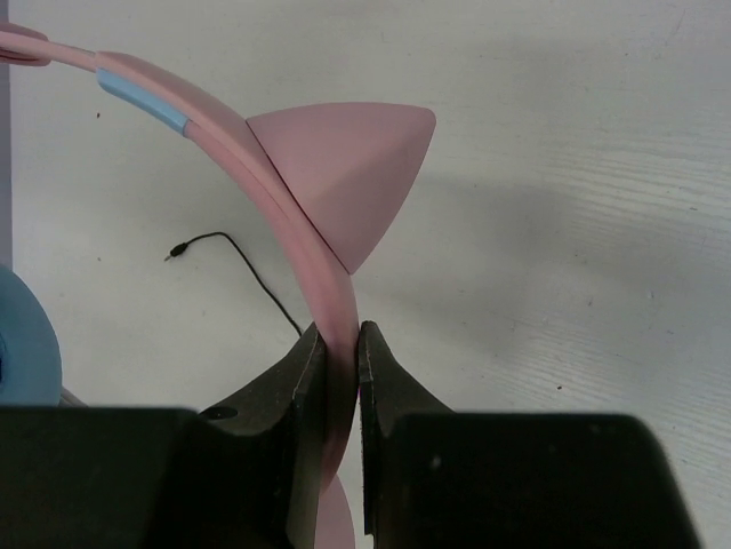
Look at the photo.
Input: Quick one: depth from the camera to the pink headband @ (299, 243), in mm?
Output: Estimated at 111 mm.
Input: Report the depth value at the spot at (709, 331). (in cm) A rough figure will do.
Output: That's 22 cm.
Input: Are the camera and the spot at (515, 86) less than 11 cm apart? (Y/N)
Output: N
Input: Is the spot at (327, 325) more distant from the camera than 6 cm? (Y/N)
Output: Y
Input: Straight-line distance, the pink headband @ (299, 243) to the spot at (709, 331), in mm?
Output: About 224 mm.
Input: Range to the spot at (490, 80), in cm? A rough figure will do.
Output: Close to 27 cm.
